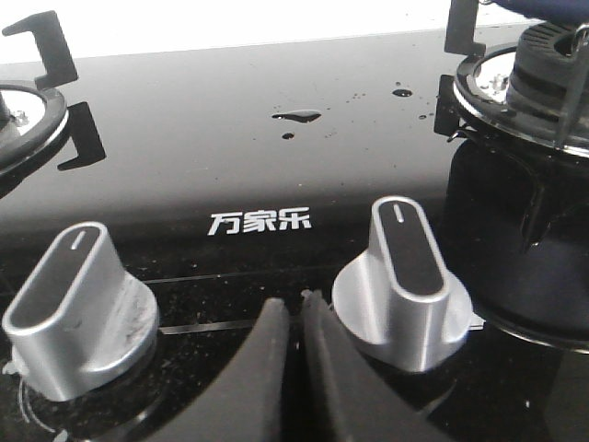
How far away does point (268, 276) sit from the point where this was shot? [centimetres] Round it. 18 cm
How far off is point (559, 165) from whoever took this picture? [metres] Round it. 0.23 m
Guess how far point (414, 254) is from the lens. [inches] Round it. 5 in
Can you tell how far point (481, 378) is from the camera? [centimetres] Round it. 14 cm
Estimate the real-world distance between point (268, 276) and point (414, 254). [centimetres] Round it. 7 cm
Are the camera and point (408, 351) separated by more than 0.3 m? no
